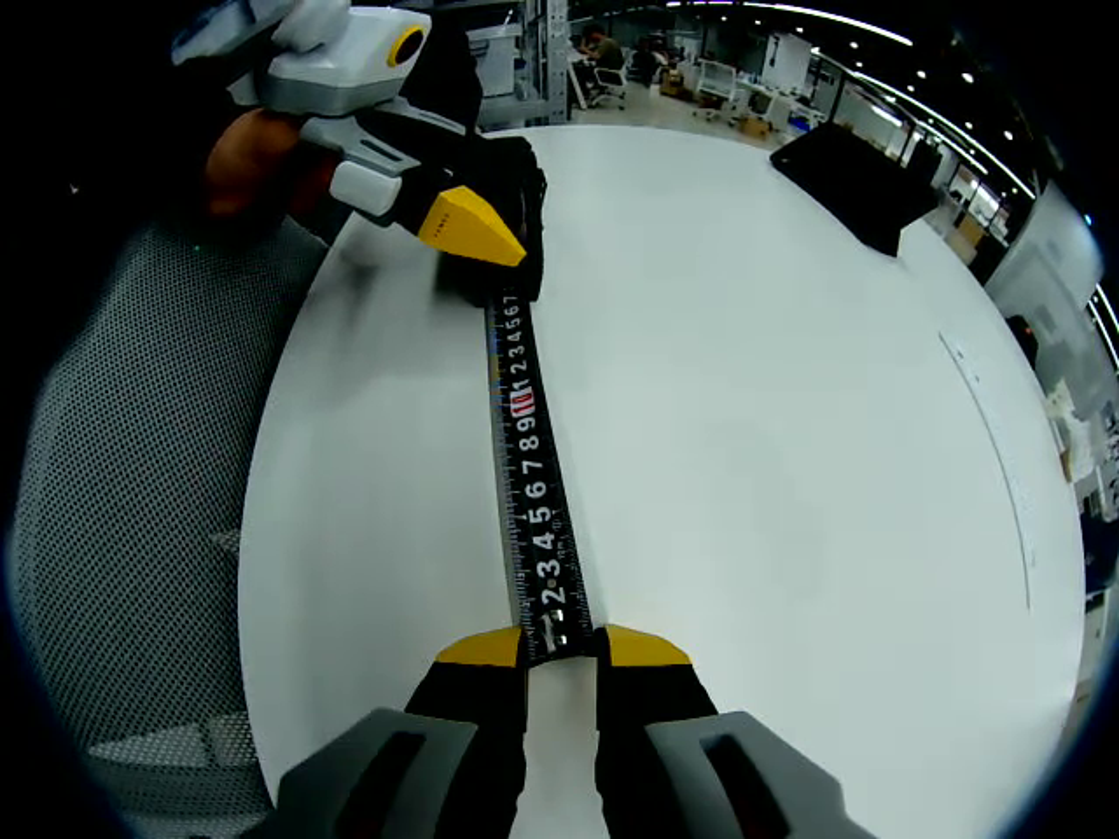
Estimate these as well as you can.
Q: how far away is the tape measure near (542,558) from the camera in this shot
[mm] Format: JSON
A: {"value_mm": 117}
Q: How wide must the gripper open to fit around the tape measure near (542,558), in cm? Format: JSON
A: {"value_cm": 2.3}
